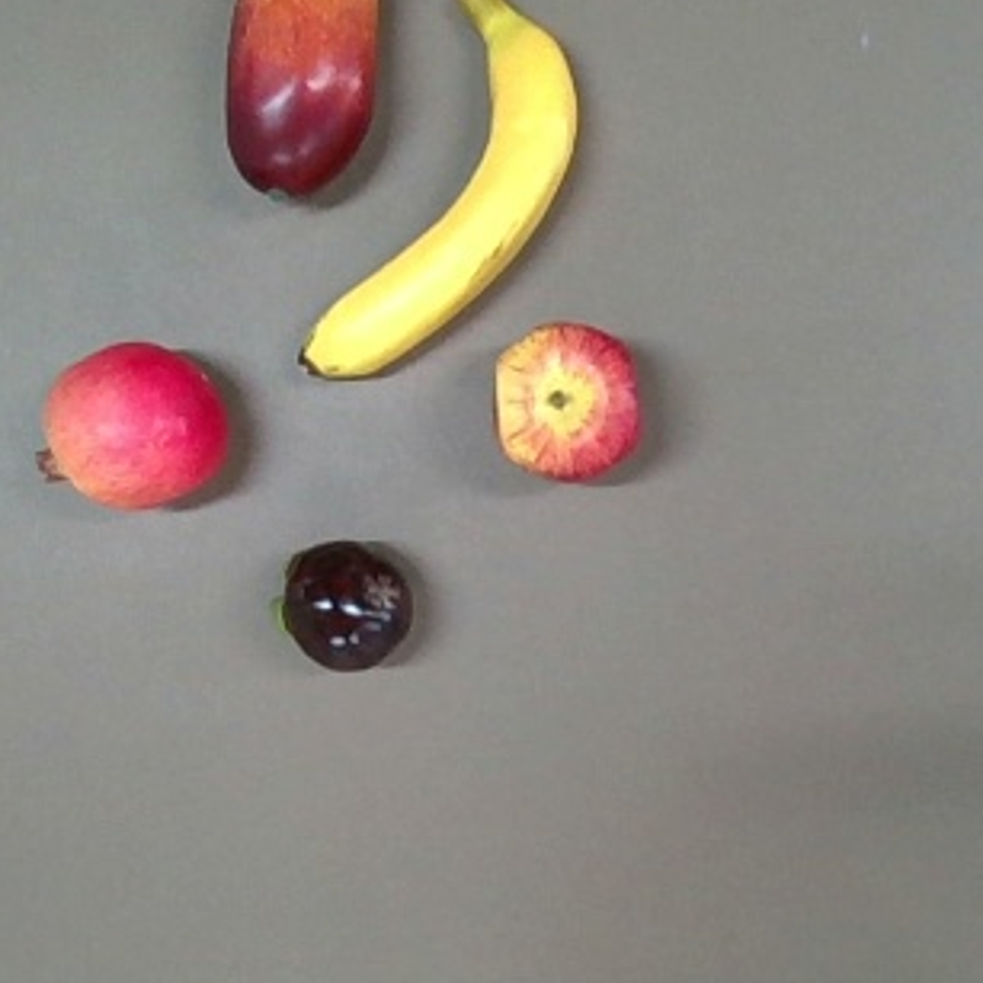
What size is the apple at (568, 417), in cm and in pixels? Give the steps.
True span ~ 6.6 cm
Endpoints: (568, 324), (568, 478)
Span in the image = 478 - 324 = 154 px
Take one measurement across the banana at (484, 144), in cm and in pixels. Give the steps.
True span ~ 16.3 cm
Endpoints: (389, 363), (536, 26)
Span in the image = sqrt((536 - 389)**2 + (363 - 26)**2) = 368 px
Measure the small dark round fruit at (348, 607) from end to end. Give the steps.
True span ~ 6.0 cm
Endpoints: (287, 577), (404, 636)
Span in the image = sqrt((404 - 287)**2 + (636 - 577)**2) = 131 px
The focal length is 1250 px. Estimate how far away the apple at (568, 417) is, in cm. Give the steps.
Depth = focal length * true span / span in the image = 1250 * 6.6 / 154 = 53.6 cm
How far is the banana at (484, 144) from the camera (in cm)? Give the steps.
Depth = focal length * true span / span in the image = 1250 * 16.3 / 368 = 55.4 cm
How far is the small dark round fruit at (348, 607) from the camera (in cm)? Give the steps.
Depth = focal length * true span / span in the image = 1250 * 6.0 / 131 = 57.3 cm
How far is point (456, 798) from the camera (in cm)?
62.6
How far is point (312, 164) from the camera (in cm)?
54.7
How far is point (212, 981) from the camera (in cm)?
64.7
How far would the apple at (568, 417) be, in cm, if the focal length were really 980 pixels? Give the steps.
Depth = focal length * true span / span in the image = 980 * 6.6 / 154 = 42.0 cm
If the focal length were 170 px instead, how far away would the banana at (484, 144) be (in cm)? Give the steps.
Depth = focal length * true span / span in the image = 170 * 16.3 / 368 = 7.5 cm
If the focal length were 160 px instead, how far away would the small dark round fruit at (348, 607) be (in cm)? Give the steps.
Depth = focal length * true span / span in the image = 160 * 6.0 / 131 = 7.3 cm
